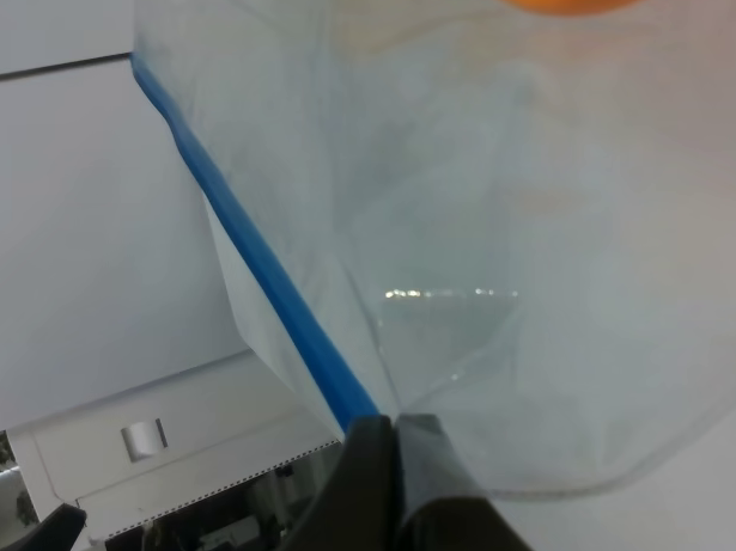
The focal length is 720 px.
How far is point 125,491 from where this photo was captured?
43.36 inches

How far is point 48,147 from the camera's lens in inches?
27.19

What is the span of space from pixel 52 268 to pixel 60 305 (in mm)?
41

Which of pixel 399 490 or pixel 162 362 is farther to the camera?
pixel 162 362

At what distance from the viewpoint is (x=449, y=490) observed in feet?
0.299

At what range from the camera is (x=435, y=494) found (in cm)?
9.0

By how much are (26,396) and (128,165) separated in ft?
0.881

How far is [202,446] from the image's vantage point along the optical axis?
1135mm

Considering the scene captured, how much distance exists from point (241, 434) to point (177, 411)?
119 millimetres

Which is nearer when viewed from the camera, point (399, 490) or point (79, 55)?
point (399, 490)

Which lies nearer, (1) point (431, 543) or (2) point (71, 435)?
(1) point (431, 543)

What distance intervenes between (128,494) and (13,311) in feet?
1.587

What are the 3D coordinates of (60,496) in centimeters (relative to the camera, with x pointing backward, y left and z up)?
(-105.8, 44.8, -32.3)

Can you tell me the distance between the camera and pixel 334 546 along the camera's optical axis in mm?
80

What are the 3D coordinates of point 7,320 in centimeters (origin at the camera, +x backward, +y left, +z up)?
(-72.6, 35.9, -4.5)

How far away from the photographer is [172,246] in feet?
2.514

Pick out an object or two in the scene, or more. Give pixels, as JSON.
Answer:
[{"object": "strip", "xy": [256, 259]}]

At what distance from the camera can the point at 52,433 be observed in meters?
1.021
